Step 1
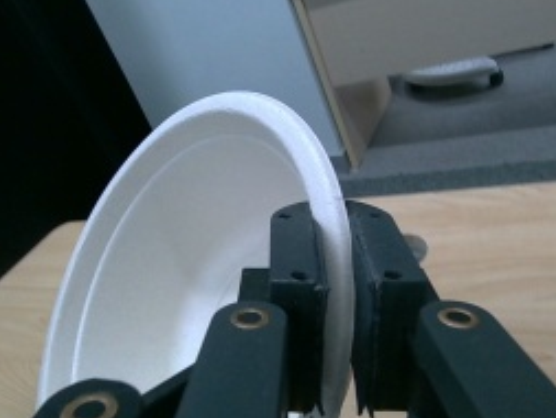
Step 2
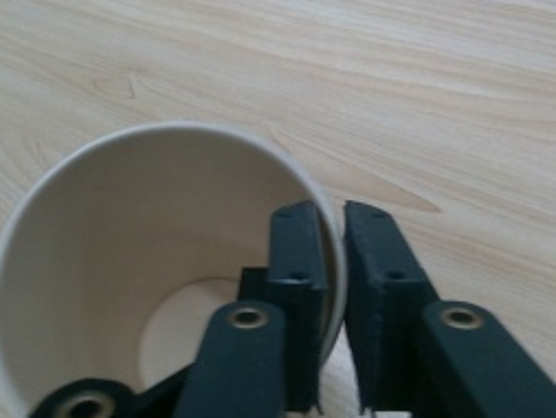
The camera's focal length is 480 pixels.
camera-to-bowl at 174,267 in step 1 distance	20.2 cm
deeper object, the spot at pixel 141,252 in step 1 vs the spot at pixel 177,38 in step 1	the spot at pixel 177,38 in step 1
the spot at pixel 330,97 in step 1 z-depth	161.4 cm
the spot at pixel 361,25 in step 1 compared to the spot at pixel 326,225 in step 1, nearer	the spot at pixel 326,225 in step 1
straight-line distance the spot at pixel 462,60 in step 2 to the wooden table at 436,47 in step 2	1.7 cm
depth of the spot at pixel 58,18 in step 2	32.7 cm
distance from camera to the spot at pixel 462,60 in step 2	25.8 cm
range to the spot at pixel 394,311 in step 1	7.6 cm
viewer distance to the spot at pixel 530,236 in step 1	36.7 cm
